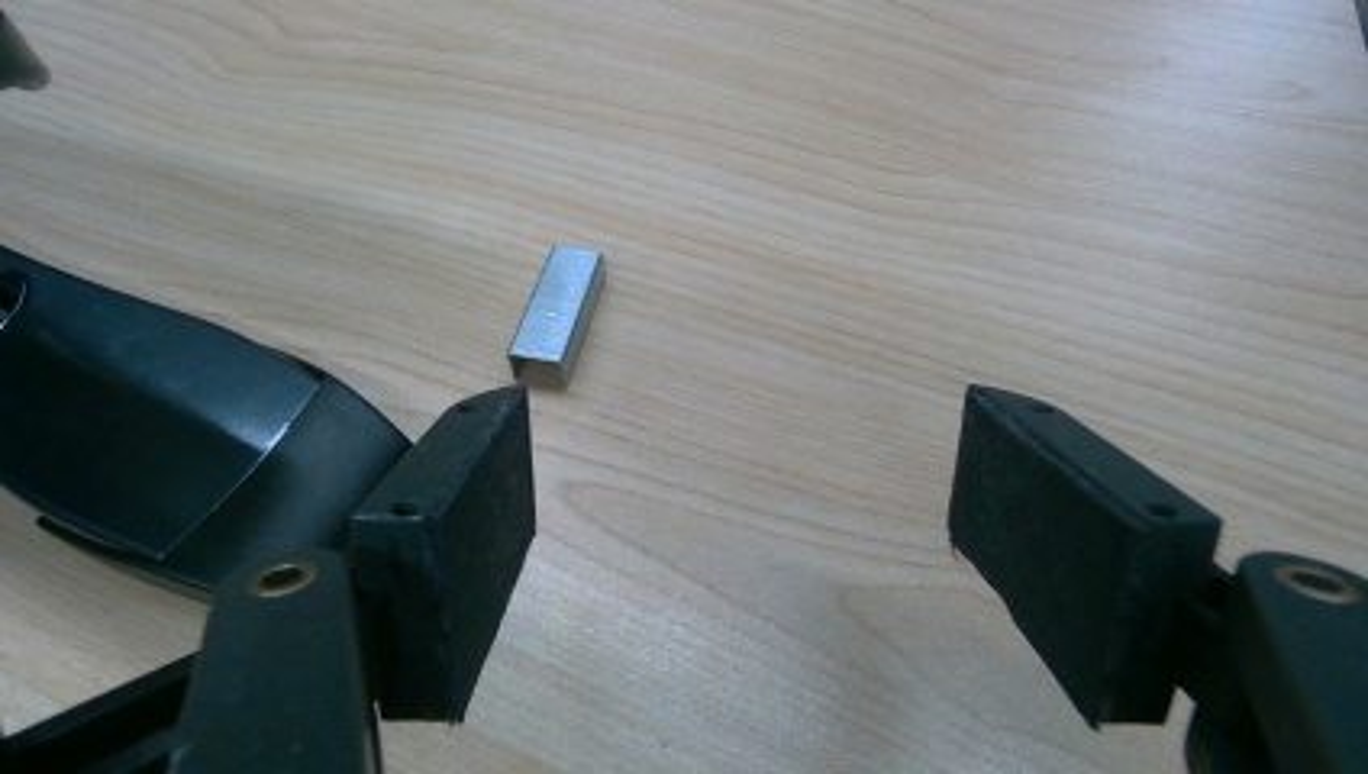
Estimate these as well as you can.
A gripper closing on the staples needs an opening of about 1.5 centimeters.
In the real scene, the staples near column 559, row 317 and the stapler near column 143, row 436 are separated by 8.5 centimeters, point to point.
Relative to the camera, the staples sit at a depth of 16.0 centimeters.
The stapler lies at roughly 13.6 centimeters from the camera.
